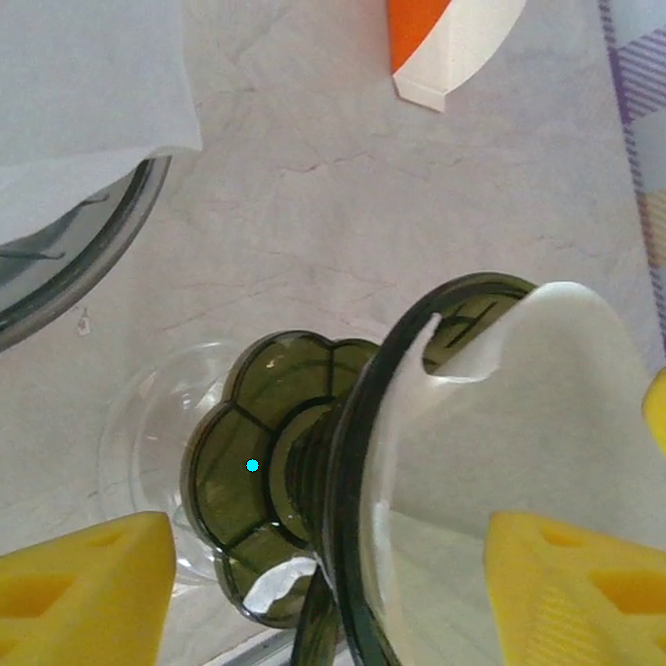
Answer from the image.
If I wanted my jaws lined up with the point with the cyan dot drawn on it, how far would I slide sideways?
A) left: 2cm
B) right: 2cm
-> A)
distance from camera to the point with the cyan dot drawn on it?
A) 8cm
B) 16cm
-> B)
